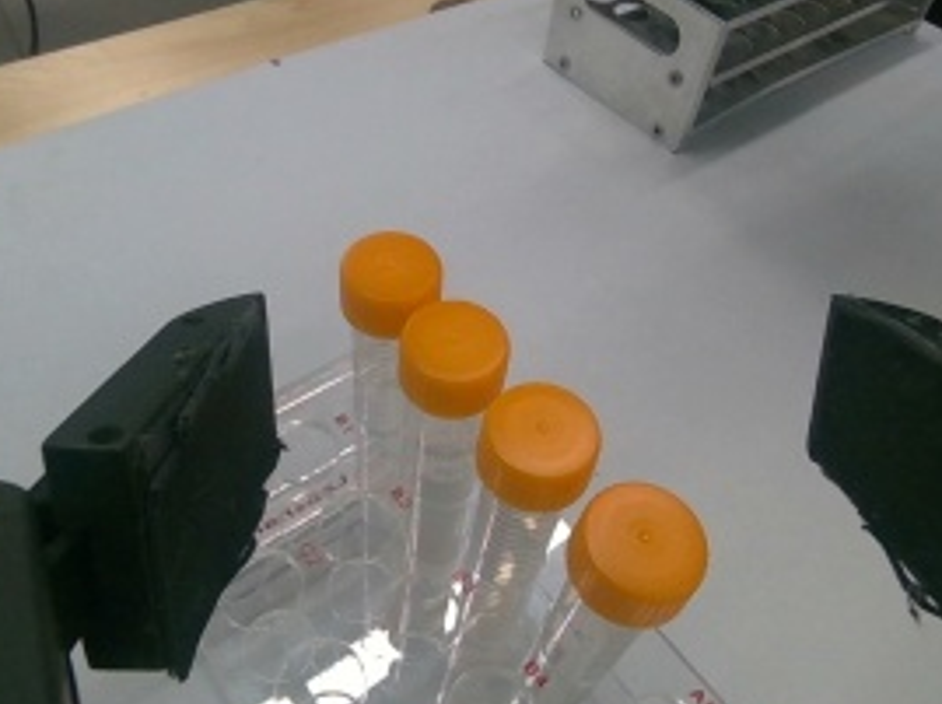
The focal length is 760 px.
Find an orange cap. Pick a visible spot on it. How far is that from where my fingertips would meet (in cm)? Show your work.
Where the fingertips would meet: at (534, 372), depth ≈ 11.2 cm
Orange cap: at (639, 541), depth ≈ 11.8 cm
Forward = object depth − fingertip depth = 11.8 − 11.2 = 0.6 cm
Right of the fingertips ≈ 1.7 cm
Down from the fingertips ≈ 2.7 cm
Straight-line distance = √(forward² + right² + down²) = √(0.6² + 1.7² + 2.7²) = 3.2 cm
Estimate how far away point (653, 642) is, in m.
0.160
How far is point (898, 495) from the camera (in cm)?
8.6
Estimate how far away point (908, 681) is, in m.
0.226
